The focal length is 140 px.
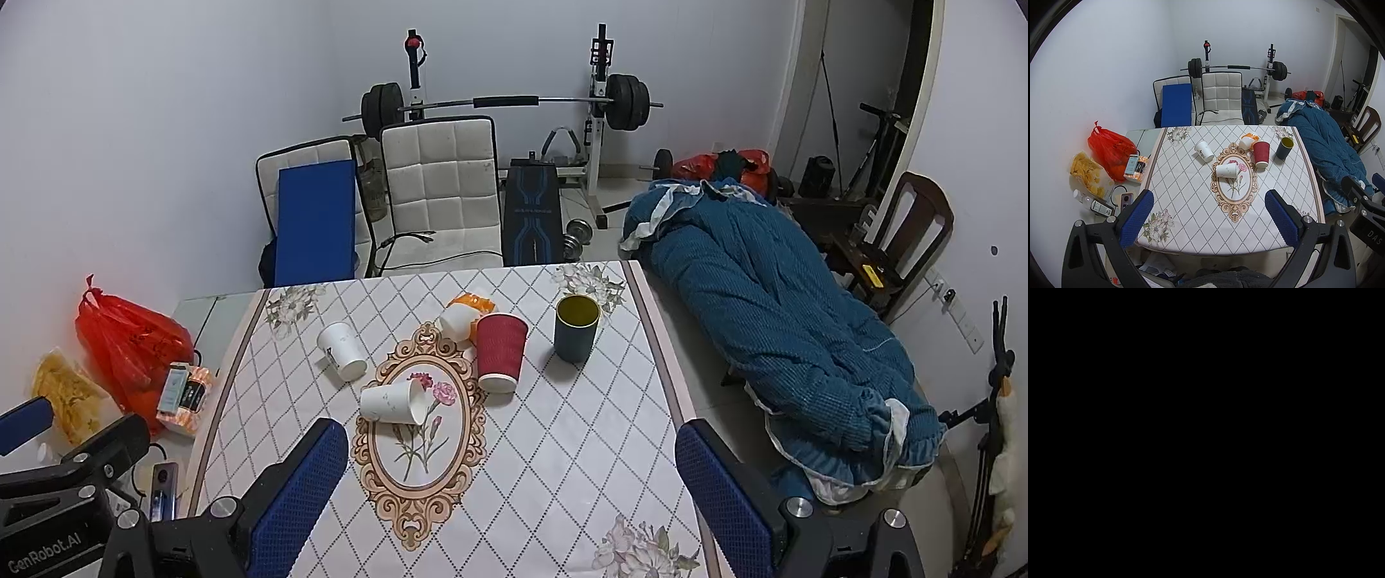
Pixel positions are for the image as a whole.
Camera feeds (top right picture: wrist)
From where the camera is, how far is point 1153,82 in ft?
4.10

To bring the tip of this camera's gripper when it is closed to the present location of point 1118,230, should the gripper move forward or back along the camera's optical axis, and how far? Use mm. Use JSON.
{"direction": "back", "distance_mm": 71}

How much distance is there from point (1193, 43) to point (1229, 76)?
1188 mm

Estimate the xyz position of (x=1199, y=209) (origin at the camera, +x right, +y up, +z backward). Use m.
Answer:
(-0.043, -0.254, -0.543)

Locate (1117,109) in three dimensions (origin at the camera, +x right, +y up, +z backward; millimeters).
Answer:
(-635, 282, -755)

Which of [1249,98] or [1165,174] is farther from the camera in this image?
[1249,98]

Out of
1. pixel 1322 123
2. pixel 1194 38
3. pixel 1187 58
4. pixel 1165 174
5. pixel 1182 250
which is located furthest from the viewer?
pixel 1187 58

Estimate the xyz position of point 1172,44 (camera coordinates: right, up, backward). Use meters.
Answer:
(-0.543, 1.573, -1.548)

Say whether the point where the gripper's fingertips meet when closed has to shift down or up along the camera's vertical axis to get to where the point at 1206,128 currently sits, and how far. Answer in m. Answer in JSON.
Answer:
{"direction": "up", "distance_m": 0.167}

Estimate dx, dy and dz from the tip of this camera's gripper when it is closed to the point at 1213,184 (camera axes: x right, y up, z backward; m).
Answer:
(0.021, -0.123, -0.483)

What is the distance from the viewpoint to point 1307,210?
18.68 inches

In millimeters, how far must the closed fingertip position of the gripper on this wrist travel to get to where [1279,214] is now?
72

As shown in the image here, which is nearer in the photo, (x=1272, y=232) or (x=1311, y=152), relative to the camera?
(x=1272, y=232)

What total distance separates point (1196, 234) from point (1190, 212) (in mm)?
101

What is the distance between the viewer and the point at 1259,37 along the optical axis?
60.59 inches

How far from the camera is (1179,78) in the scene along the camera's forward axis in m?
1.24

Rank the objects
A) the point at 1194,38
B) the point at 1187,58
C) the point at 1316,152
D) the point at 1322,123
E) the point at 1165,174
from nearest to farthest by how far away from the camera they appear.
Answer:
the point at 1165,174 < the point at 1316,152 < the point at 1322,123 < the point at 1194,38 < the point at 1187,58

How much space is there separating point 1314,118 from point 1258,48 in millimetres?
1440

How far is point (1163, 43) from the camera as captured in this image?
124.5 cm

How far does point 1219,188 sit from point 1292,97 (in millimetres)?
2490

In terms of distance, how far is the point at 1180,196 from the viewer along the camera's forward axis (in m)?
0.58

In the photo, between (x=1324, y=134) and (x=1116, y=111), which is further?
(x=1324, y=134)

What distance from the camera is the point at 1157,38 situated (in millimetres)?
1081

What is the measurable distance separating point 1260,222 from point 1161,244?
1.401 ft

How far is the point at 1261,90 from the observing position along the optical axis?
2298 mm

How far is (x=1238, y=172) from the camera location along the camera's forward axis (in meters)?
0.64
